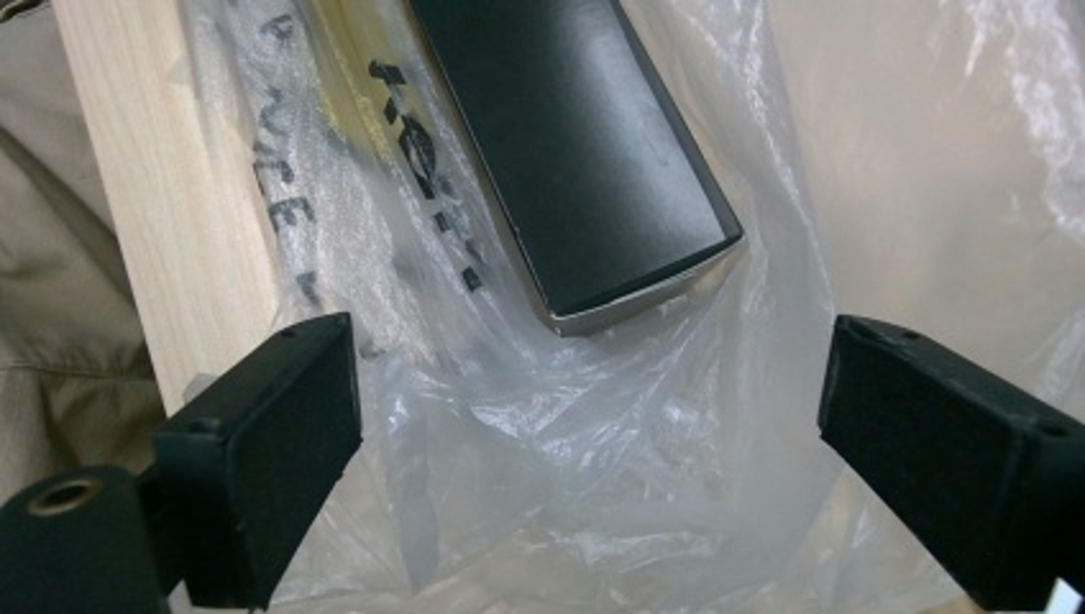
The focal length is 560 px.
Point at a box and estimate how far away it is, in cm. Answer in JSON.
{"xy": [577, 154], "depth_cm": 13.2}
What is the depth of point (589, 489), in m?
0.17
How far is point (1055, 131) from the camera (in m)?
0.19
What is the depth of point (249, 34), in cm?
16.7
